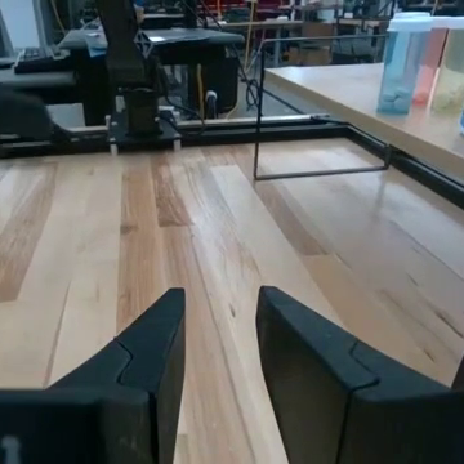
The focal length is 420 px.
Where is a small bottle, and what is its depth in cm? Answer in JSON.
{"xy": [407, 31], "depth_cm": 28.4}
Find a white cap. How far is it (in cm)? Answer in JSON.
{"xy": [463, 23], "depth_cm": 28.4}
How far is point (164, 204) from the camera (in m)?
0.530
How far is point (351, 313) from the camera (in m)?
0.336
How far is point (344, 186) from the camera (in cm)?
56.0
